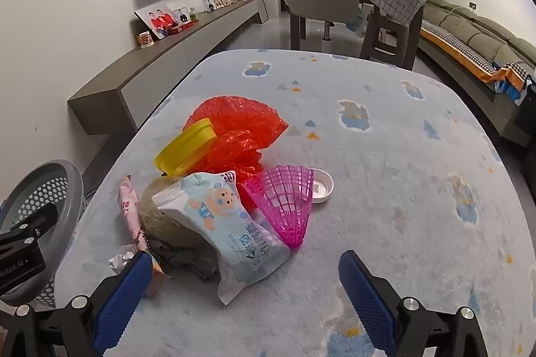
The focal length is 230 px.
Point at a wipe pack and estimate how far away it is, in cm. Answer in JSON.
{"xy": [203, 201], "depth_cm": 17.1}
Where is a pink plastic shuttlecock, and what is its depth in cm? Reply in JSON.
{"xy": [281, 191], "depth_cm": 19.7}
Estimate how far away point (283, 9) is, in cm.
293.6
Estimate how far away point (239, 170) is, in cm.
21.1
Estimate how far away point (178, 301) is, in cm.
18.7
